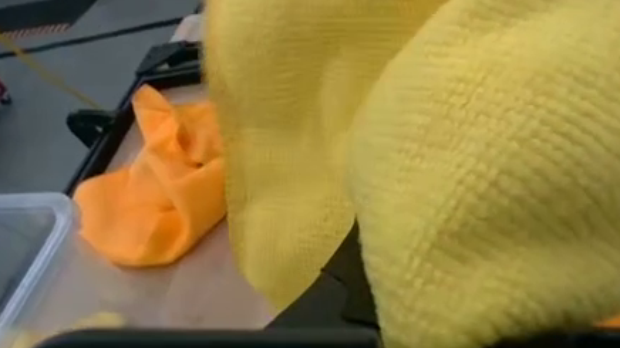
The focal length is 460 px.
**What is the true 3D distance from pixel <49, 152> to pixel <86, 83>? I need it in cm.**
53.4

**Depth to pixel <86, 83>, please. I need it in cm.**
266.1

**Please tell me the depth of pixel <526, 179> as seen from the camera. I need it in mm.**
58

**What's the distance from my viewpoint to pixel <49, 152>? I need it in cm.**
231.5

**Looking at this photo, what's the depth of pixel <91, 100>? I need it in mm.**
2501

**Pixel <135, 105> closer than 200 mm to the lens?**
no

